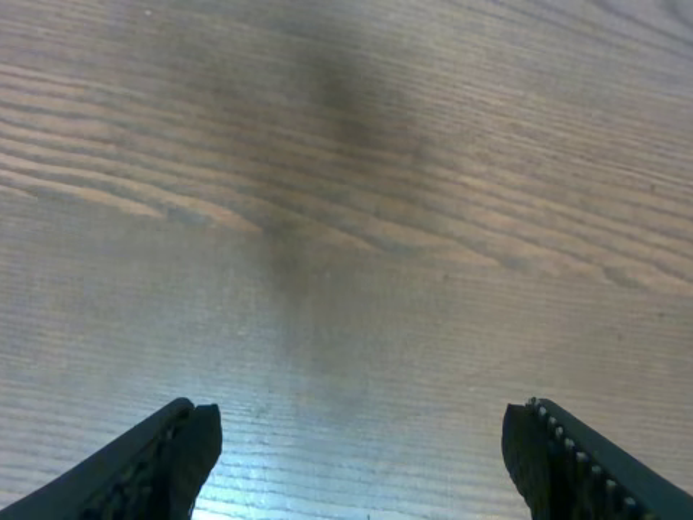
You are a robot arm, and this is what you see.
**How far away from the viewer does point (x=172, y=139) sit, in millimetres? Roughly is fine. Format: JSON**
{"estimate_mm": 303}

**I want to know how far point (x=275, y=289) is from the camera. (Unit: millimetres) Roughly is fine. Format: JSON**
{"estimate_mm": 297}

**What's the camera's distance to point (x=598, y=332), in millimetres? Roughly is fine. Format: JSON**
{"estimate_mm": 323}

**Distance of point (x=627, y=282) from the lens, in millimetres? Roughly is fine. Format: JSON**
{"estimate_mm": 332}

